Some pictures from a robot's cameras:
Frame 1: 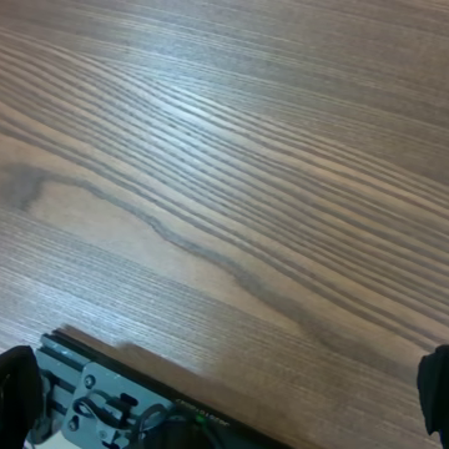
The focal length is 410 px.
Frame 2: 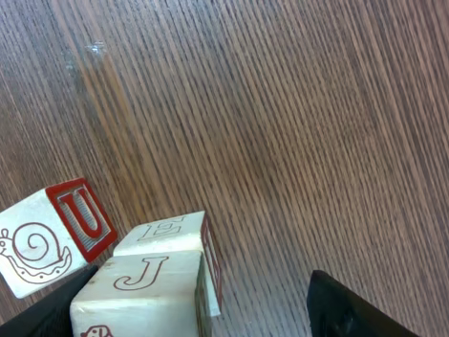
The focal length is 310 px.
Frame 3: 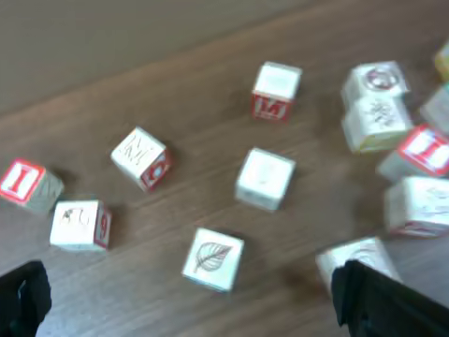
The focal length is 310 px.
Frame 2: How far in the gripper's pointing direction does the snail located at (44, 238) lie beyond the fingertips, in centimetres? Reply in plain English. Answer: For the fingertips to be even with the snail located at (44, 238), the arm must advance 1.3 centimetres.
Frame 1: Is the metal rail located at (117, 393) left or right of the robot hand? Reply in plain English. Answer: To line up with the metal rail located at (117, 393), the gripper must shift left.
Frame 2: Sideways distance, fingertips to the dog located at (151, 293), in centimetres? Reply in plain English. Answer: I need to move sideways to line up with the dog located at (151, 293), and the move is 1.2 centimetres left.
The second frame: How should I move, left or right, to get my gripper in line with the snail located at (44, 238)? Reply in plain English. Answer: Relative to the gripper, the snail located at (44, 238) is on the left.
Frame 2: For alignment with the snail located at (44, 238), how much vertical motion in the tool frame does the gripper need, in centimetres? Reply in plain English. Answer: Viewed through the wrist-mounted camera, the snail located at (44, 238) is displaced vertically from the gripper's boresight by 0.7 centimetres up.
